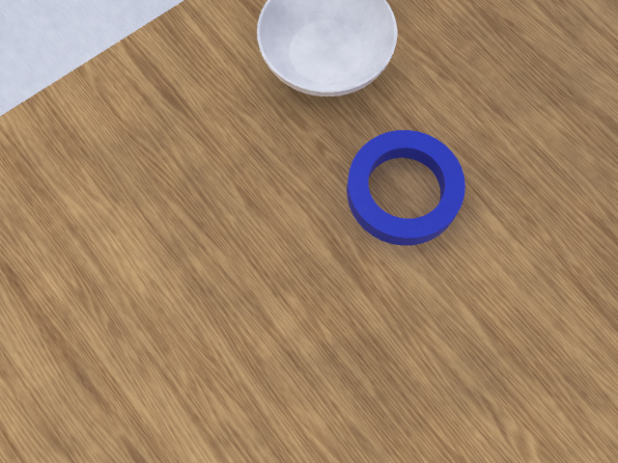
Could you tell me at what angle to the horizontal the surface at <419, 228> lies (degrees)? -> 0°
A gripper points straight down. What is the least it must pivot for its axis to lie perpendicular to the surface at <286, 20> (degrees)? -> 38°
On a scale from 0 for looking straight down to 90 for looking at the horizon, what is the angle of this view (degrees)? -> 19°
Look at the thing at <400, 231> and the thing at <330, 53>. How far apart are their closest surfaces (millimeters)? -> 51 millimeters
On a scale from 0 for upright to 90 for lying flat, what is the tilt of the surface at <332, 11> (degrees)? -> 57°
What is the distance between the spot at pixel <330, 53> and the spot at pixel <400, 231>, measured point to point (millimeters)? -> 220 millimeters
